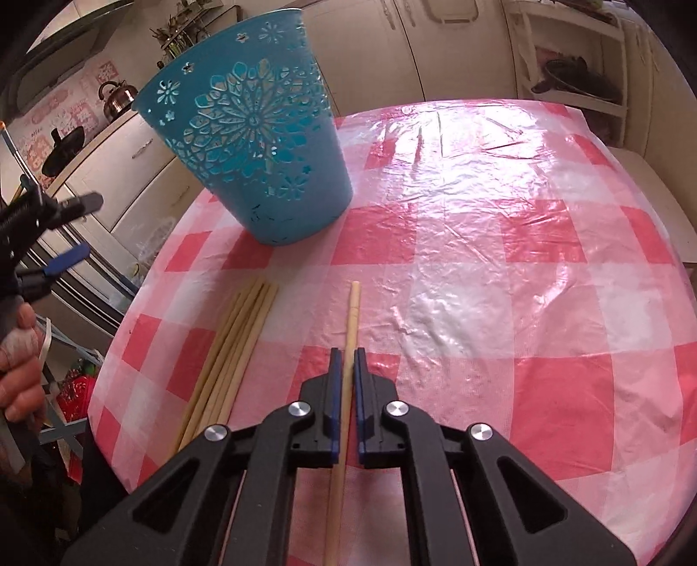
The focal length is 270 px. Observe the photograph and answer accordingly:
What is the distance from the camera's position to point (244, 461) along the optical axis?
64 millimetres

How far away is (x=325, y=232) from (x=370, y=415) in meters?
0.144

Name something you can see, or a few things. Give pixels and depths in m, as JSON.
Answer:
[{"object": "teal perforated basket", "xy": [257, 144], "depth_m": 0.130}, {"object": "single wooden chopstick", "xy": [352, 314], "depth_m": 0.145}, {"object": "red-and-white checked table", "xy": [501, 270], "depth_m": 0.128}]

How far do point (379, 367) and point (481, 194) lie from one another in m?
0.137

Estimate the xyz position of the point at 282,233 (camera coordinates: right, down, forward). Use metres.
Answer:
(-0.049, -0.044, 0.191)

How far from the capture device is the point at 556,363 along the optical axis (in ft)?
0.297

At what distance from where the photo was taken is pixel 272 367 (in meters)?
0.144

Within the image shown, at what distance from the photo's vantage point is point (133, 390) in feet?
0.559

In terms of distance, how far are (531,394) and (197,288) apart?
0.252m

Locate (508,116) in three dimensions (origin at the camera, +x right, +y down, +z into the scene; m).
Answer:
(0.176, -0.193, 0.208)

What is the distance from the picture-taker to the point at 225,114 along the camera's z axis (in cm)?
10.8

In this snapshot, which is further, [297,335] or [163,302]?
[163,302]

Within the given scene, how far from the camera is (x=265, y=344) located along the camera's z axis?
155 mm

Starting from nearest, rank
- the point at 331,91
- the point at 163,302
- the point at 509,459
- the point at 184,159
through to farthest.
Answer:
1. the point at 509,459
2. the point at 184,159
3. the point at 163,302
4. the point at 331,91

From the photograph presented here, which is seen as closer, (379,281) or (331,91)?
(379,281)

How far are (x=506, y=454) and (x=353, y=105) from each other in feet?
3.860

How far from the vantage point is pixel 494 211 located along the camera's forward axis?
0.152 meters

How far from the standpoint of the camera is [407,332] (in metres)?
0.129
